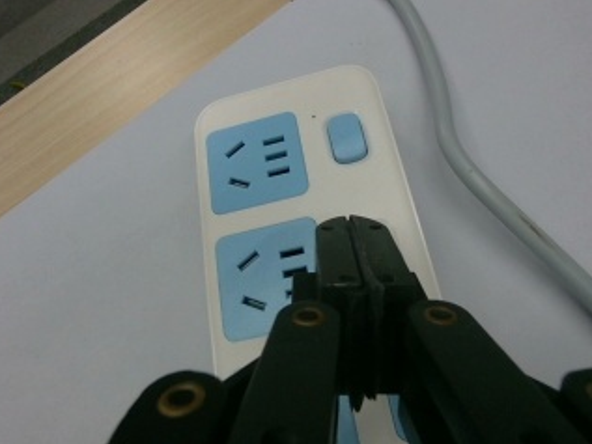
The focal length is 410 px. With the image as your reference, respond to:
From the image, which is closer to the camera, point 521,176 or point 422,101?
point 521,176

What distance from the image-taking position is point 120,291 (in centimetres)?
17.1

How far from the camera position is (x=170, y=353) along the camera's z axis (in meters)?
0.157

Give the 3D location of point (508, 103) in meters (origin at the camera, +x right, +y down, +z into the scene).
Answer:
(0.088, -0.049, 0.162)

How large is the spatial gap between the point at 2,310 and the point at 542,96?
9.70 inches

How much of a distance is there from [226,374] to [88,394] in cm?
7.5

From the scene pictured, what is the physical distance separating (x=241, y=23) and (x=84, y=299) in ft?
0.579

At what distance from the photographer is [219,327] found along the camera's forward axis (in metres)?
0.125

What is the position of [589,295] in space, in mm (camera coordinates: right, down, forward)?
(96, 24, 127)

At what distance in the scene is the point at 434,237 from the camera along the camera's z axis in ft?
0.492

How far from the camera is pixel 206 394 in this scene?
2.26 inches

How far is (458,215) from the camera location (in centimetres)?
15.1

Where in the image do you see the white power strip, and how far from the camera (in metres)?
(312, 213), 0.131 metres

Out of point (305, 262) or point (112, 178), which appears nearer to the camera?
point (305, 262)

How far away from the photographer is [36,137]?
9.65 inches

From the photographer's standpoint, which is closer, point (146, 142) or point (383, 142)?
point (383, 142)

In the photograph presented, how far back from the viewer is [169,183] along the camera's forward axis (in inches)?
7.27

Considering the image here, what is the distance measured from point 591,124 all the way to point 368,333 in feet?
0.456
